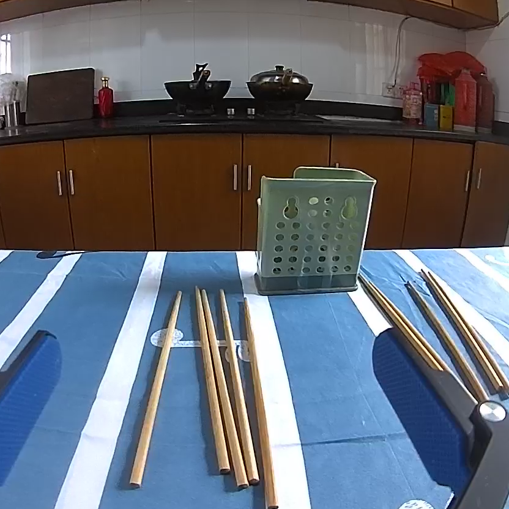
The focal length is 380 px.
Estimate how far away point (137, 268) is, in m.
0.512
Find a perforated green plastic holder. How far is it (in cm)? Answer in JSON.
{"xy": [315, 232], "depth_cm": 42.3}
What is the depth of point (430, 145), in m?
1.528
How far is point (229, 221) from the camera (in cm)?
162.6
